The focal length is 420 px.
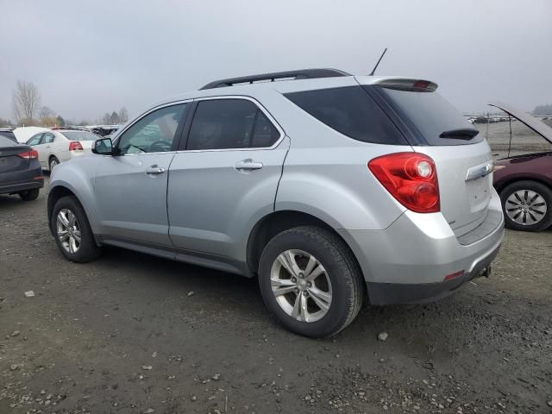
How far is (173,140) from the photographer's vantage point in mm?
3660

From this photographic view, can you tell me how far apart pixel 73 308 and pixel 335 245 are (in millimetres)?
2311

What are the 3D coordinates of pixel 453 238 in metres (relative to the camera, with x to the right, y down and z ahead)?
(1.04, 0.19, 2.48)

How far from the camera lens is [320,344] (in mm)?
2855

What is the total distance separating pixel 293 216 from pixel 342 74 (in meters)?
1.06

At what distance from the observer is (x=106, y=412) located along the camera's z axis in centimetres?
224

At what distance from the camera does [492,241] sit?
2861 mm

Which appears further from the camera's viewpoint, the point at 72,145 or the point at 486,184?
the point at 72,145

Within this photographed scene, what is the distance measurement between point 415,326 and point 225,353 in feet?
4.55

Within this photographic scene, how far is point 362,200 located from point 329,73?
106 centimetres

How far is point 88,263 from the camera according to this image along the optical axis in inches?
184

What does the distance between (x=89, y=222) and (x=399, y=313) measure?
323cm

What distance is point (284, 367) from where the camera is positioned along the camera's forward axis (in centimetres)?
262

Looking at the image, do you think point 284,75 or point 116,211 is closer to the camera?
point 284,75

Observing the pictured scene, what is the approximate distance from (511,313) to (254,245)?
2051 millimetres

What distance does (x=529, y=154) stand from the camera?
584 cm

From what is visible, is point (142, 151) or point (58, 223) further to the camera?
point (58, 223)

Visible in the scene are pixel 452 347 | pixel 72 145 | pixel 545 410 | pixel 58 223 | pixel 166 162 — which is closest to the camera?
pixel 545 410

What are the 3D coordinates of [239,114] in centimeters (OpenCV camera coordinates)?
(-28, -72, 328)

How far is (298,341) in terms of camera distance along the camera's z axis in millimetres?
2902

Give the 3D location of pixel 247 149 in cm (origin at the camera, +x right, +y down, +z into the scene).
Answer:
(-21, -42, 310)

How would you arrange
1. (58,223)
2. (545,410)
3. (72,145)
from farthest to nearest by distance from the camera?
(72,145) > (58,223) > (545,410)

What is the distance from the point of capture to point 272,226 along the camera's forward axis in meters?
3.09
